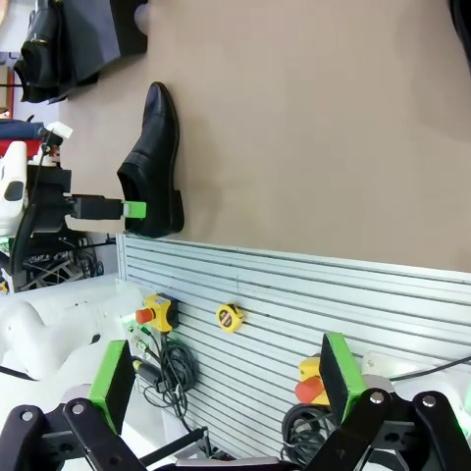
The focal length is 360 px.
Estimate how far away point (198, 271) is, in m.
0.83
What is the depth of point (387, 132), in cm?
34.9
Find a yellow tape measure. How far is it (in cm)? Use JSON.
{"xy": [231, 316], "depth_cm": 74.1}
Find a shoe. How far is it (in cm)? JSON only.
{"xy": [145, 174], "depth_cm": 55.5}
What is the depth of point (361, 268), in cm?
53.7
